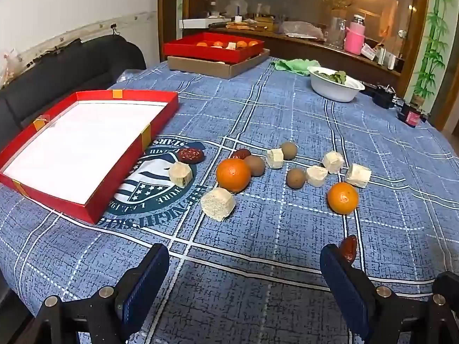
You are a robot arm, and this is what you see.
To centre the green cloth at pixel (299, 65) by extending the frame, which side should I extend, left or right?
right

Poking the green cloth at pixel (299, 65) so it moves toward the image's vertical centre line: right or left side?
right

